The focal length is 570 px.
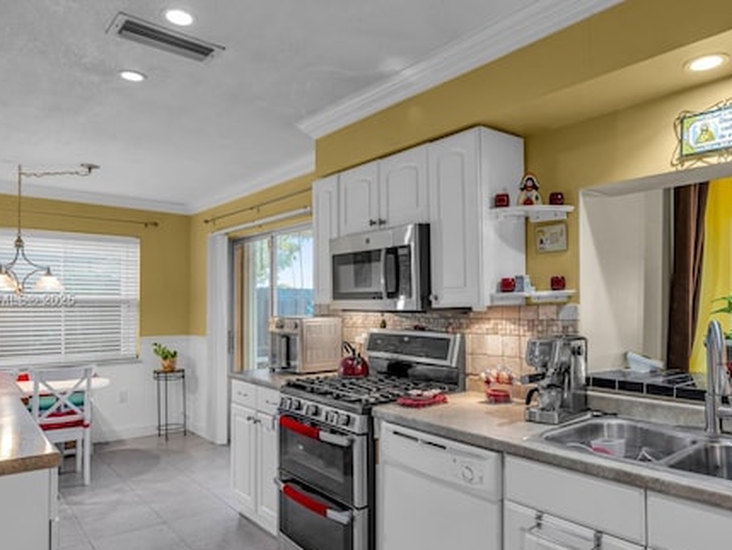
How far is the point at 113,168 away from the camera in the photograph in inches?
190

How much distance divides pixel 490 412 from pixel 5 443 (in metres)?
1.69

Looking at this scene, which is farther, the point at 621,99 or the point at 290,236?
the point at 290,236

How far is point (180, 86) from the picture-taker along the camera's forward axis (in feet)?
10.1

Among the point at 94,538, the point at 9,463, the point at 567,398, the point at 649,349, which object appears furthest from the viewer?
the point at 94,538

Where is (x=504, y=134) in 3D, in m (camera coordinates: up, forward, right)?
(0.66, 2.69, 0.66)

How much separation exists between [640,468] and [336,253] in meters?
2.17

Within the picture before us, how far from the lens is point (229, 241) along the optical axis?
233 inches

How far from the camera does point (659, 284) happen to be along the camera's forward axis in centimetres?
279

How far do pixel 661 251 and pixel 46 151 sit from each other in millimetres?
4188

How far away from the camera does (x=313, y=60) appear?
2.73 meters

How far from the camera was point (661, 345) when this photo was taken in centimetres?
276

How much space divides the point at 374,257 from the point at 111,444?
413cm

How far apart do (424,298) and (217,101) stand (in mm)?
1615

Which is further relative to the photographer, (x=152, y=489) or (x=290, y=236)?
(x=290, y=236)

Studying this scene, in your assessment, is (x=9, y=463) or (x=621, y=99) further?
(x=621, y=99)

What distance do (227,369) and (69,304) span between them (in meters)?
1.64

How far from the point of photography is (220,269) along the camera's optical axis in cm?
594

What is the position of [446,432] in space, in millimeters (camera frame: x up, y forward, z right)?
(-595, 2100, 304)

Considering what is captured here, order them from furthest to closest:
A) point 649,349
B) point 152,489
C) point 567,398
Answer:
point 152,489 > point 649,349 > point 567,398

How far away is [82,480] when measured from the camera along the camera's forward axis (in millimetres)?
4580

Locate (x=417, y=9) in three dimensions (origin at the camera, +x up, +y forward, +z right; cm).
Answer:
(103, 226, 21)

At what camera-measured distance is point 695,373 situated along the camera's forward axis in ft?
8.34
